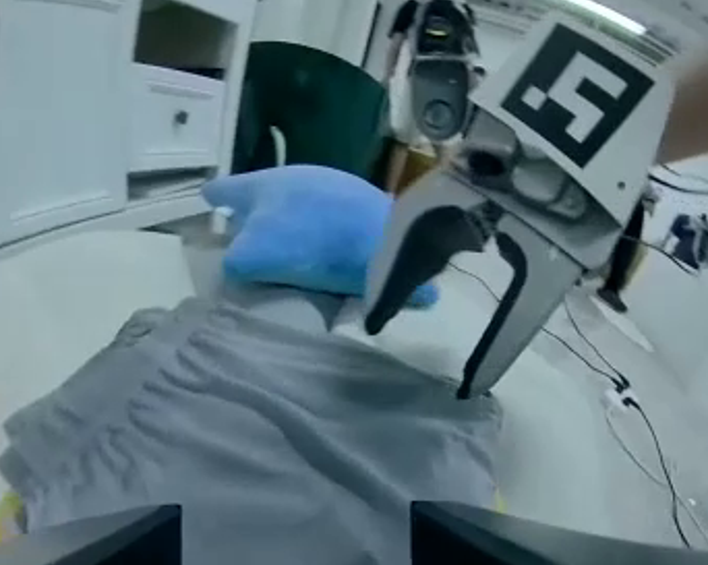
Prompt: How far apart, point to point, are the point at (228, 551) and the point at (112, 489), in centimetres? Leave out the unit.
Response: 6.8

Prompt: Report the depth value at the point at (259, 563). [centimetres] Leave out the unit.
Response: 9.5

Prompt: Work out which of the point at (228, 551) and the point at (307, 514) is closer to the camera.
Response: point at (228, 551)

